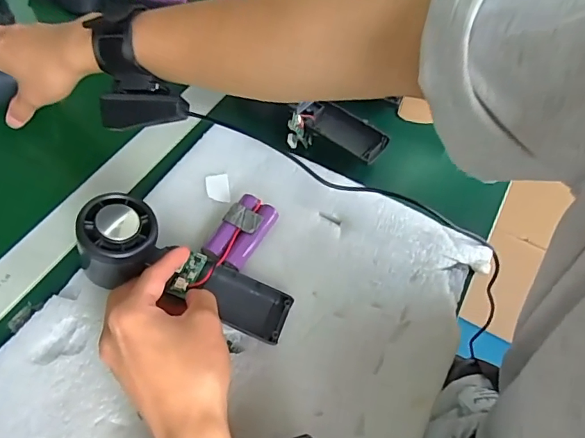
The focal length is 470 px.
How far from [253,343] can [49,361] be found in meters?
0.147

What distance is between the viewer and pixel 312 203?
42.3 cm

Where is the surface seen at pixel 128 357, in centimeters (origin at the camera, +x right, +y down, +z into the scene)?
(-9.5, 8.0, 25.2)

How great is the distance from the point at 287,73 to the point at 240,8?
56 mm

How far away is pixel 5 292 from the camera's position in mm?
340

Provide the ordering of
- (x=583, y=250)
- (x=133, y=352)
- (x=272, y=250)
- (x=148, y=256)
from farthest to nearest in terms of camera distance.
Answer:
1. (x=272, y=250)
2. (x=148, y=256)
3. (x=583, y=250)
4. (x=133, y=352)

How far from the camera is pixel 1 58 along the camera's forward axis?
0.387 metres

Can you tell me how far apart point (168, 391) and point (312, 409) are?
11.5 cm

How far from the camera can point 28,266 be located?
0.355m

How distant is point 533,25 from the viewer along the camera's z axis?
10.16 inches

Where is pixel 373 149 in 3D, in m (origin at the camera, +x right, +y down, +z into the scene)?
(0.074, -0.064, 0.464)

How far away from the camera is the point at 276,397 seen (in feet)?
1.035

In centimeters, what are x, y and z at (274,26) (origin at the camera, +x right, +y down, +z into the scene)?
(-1.5, -13.0, 33.1)

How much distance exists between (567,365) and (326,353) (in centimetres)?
14.6

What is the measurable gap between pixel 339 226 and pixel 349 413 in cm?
16.0

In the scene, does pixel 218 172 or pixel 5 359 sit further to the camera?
pixel 218 172

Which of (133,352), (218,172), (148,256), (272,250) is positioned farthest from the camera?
(218,172)

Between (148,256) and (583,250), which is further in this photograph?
(148,256)

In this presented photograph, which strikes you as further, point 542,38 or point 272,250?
point 272,250

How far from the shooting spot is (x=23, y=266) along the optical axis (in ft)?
1.164

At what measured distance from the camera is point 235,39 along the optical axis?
334 millimetres

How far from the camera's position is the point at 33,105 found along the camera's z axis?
0.407 meters

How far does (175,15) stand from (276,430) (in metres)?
0.307
